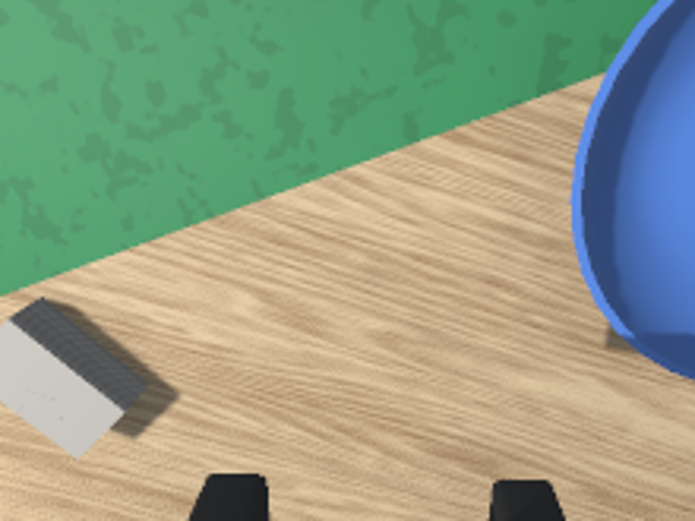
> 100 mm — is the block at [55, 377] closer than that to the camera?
No
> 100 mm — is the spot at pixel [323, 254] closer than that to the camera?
No
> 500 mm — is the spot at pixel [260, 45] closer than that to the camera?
Yes
